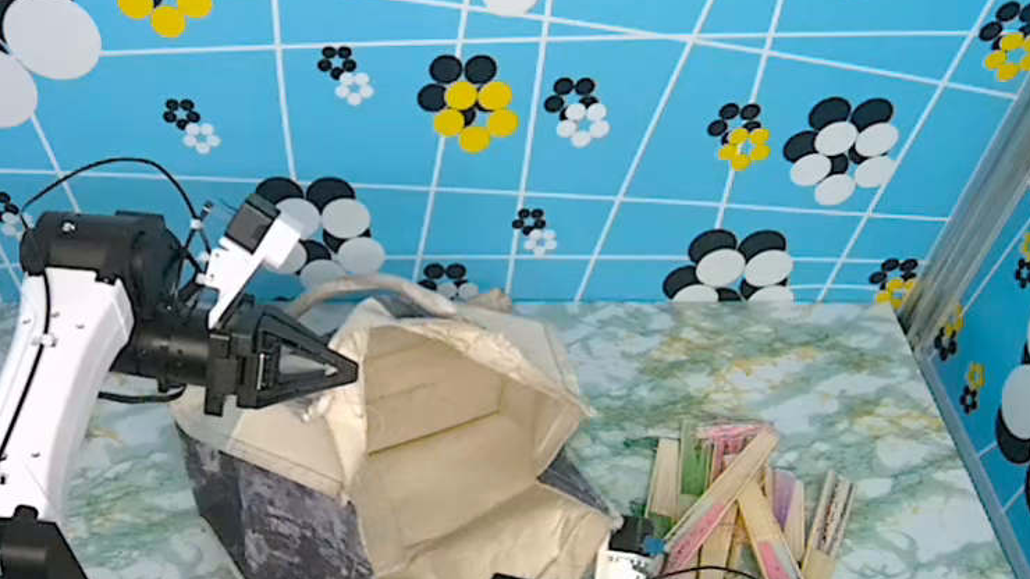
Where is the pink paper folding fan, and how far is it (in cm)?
(738, 454), 105.1 cm
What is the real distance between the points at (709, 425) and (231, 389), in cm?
60.3
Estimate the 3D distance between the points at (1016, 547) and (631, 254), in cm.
51.6
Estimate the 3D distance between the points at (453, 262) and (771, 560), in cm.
49.1
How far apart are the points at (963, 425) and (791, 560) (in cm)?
37.8
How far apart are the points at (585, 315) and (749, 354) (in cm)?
19.4
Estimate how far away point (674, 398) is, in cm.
115.6
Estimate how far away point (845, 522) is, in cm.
103.6
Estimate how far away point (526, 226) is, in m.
1.172
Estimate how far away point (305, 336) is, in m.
0.735
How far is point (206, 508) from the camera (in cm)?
99.7
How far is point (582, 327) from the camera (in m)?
1.231
